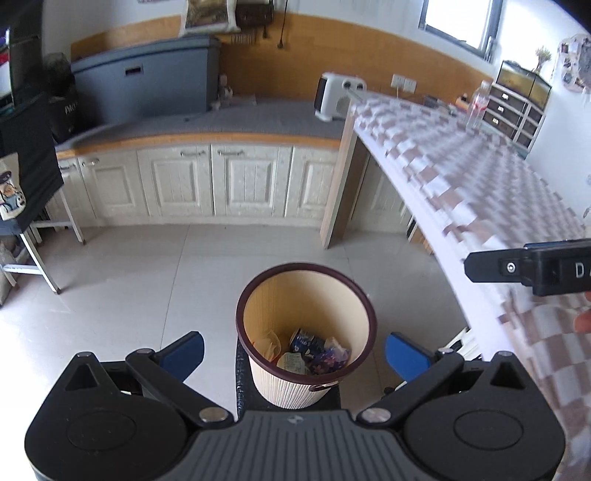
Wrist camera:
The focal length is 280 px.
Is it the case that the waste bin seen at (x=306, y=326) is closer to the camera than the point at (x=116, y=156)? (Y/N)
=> Y
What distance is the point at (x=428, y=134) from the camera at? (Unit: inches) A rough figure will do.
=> 23 inches
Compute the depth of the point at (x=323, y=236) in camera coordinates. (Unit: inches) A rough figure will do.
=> 52 inches
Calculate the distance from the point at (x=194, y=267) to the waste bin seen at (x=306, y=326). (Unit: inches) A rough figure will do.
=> 27 inches
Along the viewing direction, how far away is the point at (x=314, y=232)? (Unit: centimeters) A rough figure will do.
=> 139 centimeters
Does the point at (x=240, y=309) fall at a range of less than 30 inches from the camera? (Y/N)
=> Y
